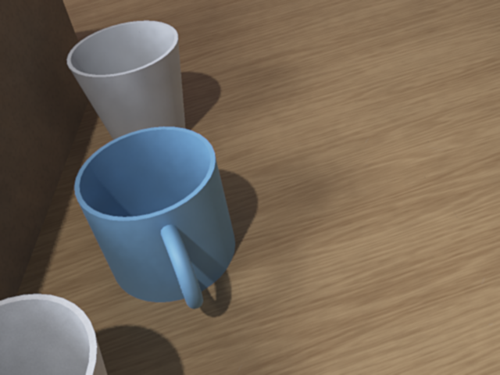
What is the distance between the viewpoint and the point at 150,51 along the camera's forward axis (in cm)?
49.3

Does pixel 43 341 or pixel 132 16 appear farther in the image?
pixel 132 16

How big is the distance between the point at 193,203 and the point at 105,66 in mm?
224

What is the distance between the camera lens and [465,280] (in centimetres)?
34.3

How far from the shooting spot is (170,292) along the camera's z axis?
1.172ft

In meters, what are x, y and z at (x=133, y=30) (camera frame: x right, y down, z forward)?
(-0.102, -0.137, 0.484)

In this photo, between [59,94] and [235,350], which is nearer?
[235,350]

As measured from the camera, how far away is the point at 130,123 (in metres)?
0.45

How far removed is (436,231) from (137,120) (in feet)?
0.81

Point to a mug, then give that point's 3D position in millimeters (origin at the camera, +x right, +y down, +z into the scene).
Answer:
(149,187), at (-74, 0, 408)

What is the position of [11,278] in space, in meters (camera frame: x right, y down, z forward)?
(-0.165, 0.063, 0.382)

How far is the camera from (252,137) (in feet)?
1.59

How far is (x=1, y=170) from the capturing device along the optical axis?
0.39 m

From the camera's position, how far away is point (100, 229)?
32.9 cm

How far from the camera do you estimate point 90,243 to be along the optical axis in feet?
1.36

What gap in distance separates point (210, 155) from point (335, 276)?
0.370ft

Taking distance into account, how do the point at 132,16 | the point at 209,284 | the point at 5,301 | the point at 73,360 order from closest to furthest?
the point at 5,301, the point at 73,360, the point at 209,284, the point at 132,16

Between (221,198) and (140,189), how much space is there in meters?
0.08
